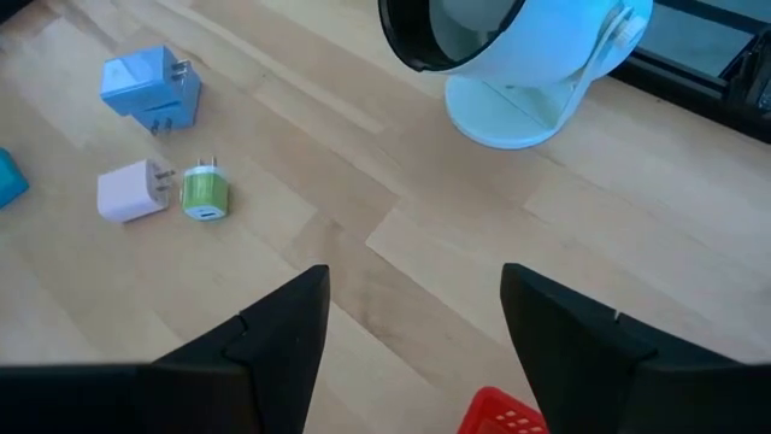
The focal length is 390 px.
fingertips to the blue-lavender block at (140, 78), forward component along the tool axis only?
around 24 centimetres
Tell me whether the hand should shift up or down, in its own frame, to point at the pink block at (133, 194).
down
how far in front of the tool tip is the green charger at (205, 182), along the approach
around 20 centimetres
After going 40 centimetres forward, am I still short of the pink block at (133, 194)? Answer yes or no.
no
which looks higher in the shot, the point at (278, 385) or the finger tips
the finger tips
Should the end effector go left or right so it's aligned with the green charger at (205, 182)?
left
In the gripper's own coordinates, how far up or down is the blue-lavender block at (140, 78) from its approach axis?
up 5 centimetres
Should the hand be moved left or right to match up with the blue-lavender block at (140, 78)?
left
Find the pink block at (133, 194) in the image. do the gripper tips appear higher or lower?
lower
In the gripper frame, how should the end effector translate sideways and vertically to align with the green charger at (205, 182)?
left 15 centimetres, down 3 centimetres
